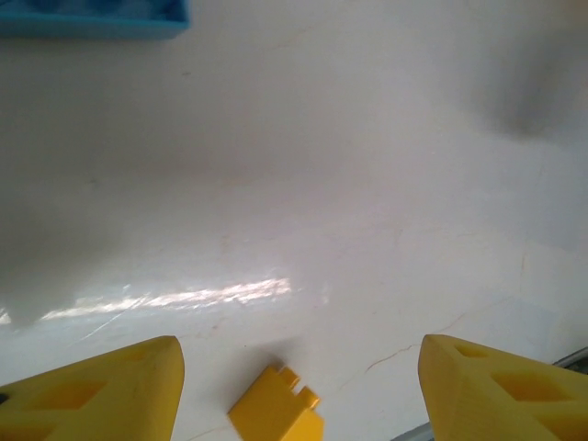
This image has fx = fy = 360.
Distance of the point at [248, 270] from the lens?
0.152 m.
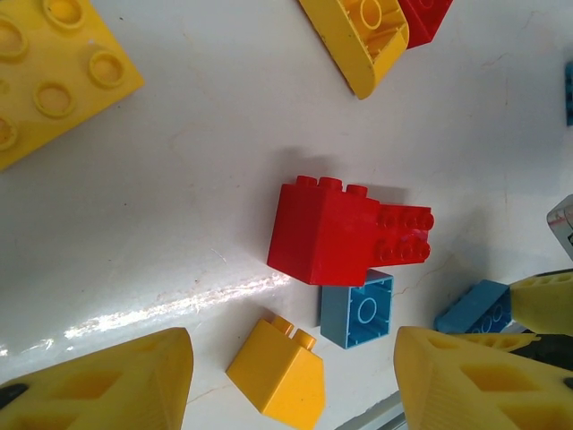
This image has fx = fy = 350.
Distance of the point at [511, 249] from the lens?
0.304 m.
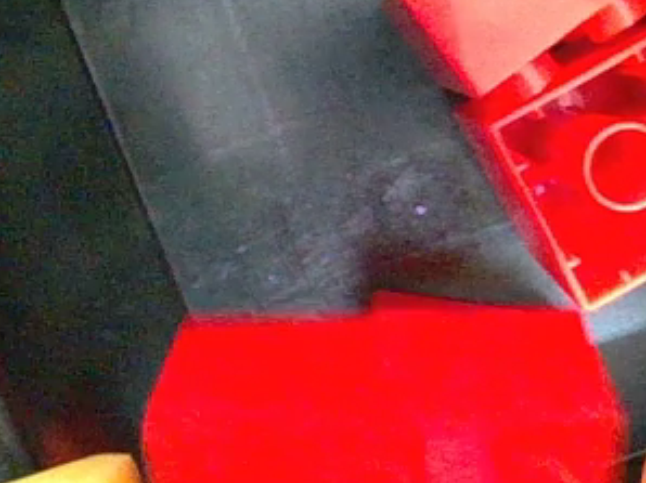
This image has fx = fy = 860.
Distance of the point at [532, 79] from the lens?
0.116 m.
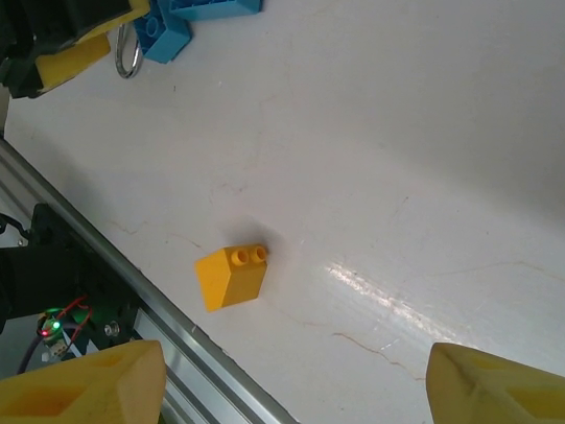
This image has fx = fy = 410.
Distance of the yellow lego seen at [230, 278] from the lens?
0.232 m.
